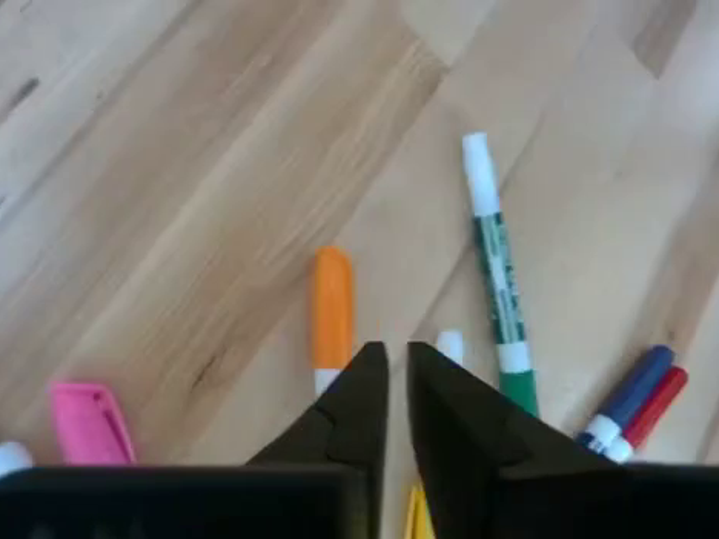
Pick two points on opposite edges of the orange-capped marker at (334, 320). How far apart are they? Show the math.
True size: about 1.4 cm
Edges: (311, 320), (354, 320)
Apparent size = 354 - 311 = 43 px
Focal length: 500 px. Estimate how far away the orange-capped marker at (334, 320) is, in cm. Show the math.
Distance from the camera = focal length * true size / apparent size = 500 * 1.4 / 43 = 16.3 cm
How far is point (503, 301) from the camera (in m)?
0.183
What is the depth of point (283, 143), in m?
0.160
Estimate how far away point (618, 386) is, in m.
0.217
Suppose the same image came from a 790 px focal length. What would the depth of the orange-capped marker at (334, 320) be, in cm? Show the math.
Distance from the camera = focal length * true size / apparent size = 790 * 1.4 / 43 = 25.7 cm
